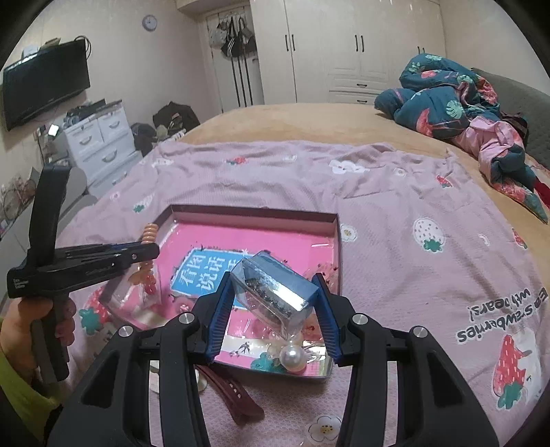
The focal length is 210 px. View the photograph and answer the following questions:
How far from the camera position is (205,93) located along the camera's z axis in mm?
2666

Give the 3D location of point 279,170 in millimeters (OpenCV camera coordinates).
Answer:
(15, -129, 476)

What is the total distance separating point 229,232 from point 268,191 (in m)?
0.12

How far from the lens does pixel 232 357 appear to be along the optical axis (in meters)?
0.19

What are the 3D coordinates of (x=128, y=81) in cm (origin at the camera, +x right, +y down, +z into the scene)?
(-141.4, -140.8, 132.1)

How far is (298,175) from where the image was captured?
1.475ft

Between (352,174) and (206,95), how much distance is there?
3185mm

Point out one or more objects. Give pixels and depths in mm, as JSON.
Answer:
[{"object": "bed cover", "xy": [395, 192], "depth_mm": 374}, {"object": "dark red clip", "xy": [233, 395], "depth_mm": 141}]

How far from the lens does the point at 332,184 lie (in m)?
0.41

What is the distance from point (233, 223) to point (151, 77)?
240.4 centimetres

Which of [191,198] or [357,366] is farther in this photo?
[191,198]

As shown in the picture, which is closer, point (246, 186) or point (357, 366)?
point (357, 366)

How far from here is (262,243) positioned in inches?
12.62

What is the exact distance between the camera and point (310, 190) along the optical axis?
0.40m

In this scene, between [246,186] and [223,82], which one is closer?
[246,186]

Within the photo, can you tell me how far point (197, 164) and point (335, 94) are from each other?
224.9 cm

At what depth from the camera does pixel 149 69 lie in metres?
1.53

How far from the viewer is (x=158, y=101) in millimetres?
1821
